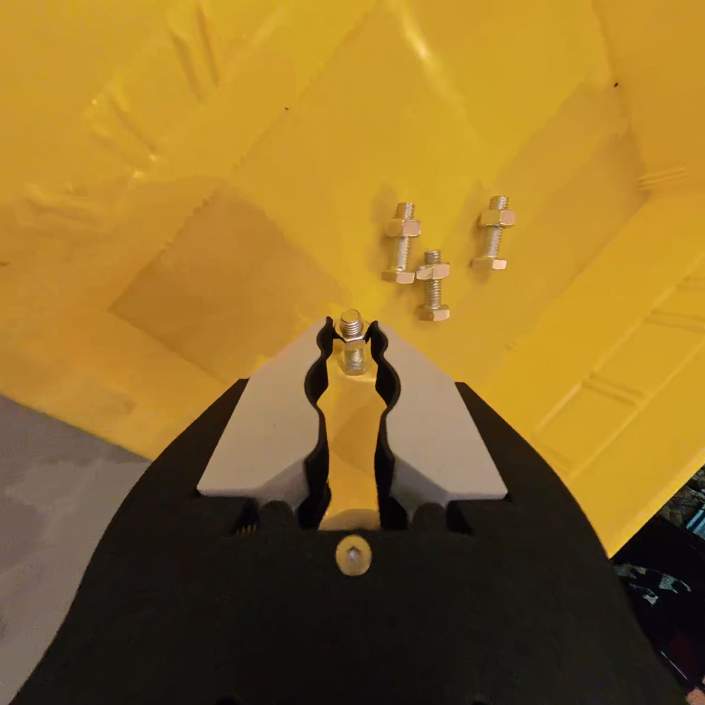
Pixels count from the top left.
Camera-wise, the spot at (571, 68) or the spot at (351, 333), which is closer?
=> The spot at (351, 333)
Depth check: is the spot at (194, 227) in front of the spot at (553, 169) from the camera's point of view?
=> Yep
Need depth of the spot at (165, 330) from the camera.
=> 0.135 m
Could you estimate how far the spot at (280, 41) is from the camera?
=> 0.083 m
